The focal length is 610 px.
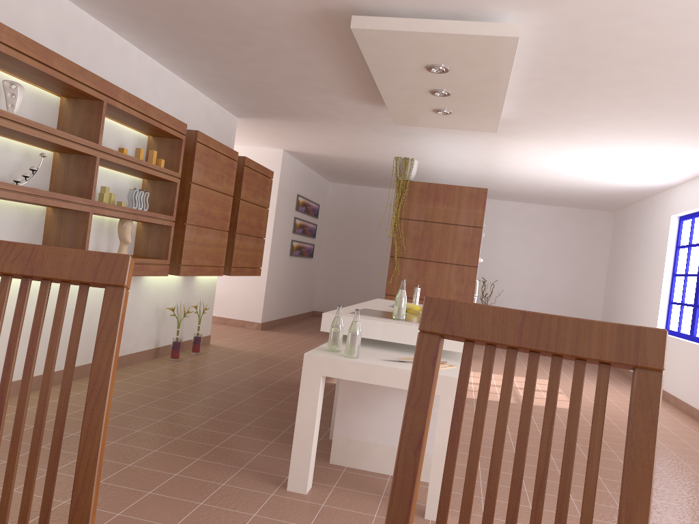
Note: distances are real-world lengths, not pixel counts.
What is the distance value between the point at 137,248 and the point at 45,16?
179 centimetres

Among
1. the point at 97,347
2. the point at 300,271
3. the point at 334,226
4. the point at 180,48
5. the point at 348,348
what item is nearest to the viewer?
the point at 97,347

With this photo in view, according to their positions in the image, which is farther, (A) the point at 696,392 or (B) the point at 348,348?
(A) the point at 696,392

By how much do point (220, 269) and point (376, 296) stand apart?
559 cm

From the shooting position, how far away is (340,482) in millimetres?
3012

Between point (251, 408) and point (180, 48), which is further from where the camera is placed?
point (180, 48)

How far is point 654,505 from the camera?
10.7 ft

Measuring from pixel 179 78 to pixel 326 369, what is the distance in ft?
11.6

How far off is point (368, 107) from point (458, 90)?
1440 millimetres

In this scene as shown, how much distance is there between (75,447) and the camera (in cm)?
302

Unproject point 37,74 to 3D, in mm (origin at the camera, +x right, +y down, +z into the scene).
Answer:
(-1651, -996, 3207)

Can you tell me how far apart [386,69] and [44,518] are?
3460 mm

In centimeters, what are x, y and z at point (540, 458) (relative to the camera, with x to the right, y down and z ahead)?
(26, 27, 83)

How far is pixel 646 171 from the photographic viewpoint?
6706 mm

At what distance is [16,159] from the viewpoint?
135 inches

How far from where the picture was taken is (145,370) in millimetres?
4930

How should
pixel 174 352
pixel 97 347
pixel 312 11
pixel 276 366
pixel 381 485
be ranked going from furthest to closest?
pixel 276 366
pixel 174 352
pixel 312 11
pixel 381 485
pixel 97 347

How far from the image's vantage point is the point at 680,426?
5.42 m

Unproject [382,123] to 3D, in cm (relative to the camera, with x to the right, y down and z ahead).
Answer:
(33, -138, 603)

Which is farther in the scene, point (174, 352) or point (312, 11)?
point (174, 352)

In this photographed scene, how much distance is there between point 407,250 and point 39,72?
3.88 metres

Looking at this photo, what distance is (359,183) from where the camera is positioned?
1079 cm

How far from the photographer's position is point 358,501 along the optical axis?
2.80m
